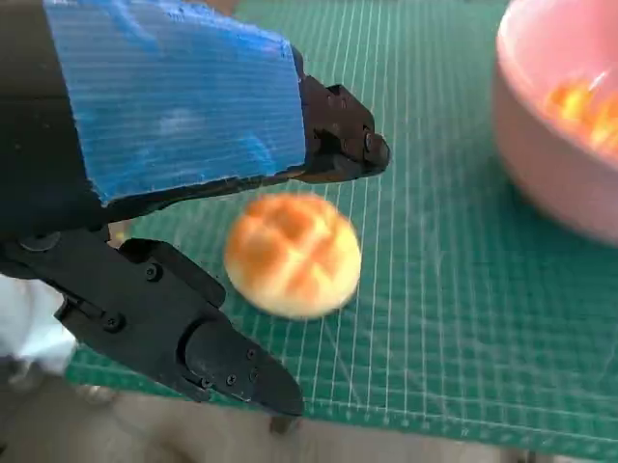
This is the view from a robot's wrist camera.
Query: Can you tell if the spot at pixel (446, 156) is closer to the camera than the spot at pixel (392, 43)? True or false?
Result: true
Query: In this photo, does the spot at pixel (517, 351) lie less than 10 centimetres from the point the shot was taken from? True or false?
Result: false
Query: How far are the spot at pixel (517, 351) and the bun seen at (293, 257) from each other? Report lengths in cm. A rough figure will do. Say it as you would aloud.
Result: thirteen centimetres
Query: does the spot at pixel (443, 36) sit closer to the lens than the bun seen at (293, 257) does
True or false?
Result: false
